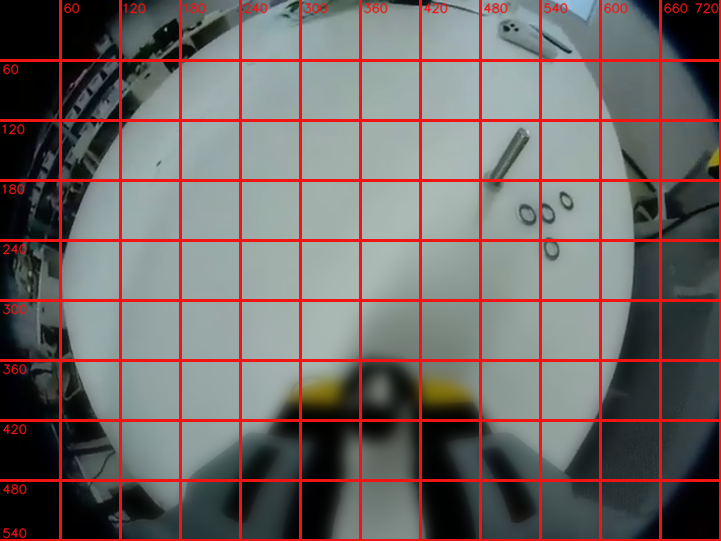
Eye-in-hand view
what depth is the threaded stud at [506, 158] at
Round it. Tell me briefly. Maybe 5 inches.
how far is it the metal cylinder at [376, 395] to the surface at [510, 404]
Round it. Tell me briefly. Straight line: 5 inches.
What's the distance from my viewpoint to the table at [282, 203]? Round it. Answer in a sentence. The camera is 7 inches from the table at [282, 203].
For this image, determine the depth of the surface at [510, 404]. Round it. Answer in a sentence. It's 5 inches away.
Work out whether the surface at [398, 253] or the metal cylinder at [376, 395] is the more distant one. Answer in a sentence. The surface at [398, 253] lies farther out.
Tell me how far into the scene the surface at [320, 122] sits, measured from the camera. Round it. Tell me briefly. Looks like 7 inches.
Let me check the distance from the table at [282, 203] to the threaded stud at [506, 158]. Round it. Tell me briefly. Somewhere around 7 inches.
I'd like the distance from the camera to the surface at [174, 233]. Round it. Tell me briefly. Somewhere near 7 inches.
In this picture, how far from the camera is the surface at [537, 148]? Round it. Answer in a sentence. The depth is 7 inches.
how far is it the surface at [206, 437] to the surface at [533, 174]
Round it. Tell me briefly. Close to 15 inches.
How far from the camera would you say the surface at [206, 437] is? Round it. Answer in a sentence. The camera is 5 inches from the surface at [206, 437].
